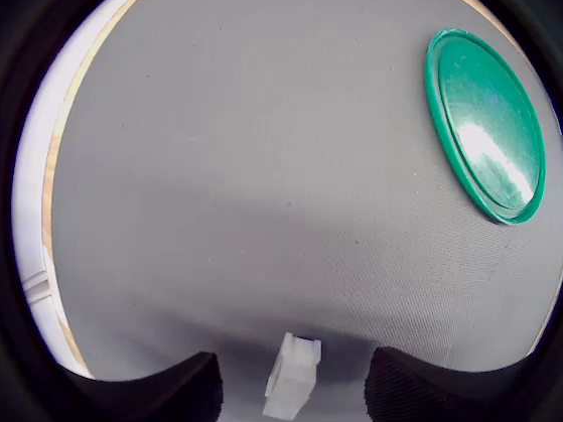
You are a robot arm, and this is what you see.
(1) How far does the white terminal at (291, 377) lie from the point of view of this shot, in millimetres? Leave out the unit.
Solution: 63
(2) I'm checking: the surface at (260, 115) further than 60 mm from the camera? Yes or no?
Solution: yes
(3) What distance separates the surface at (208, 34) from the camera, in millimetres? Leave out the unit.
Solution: 82
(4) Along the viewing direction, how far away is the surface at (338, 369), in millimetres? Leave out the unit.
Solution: 82
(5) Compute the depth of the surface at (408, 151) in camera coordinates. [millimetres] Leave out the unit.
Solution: 76
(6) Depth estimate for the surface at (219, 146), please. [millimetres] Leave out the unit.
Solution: 83
